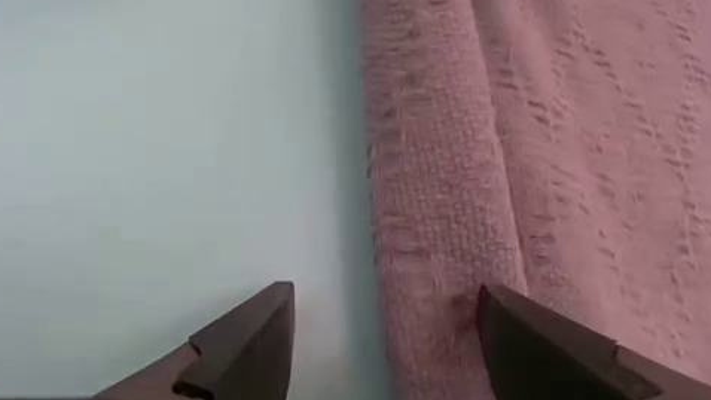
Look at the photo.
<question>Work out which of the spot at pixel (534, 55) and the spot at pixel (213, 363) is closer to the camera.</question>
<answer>the spot at pixel (213, 363)</answer>
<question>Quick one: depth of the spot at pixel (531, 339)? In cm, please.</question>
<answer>8.1 centimeters</answer>
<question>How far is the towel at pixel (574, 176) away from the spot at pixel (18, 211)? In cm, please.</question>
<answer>15.0 centimeters</answer>
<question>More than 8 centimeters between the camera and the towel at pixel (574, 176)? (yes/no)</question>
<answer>yes</answer>
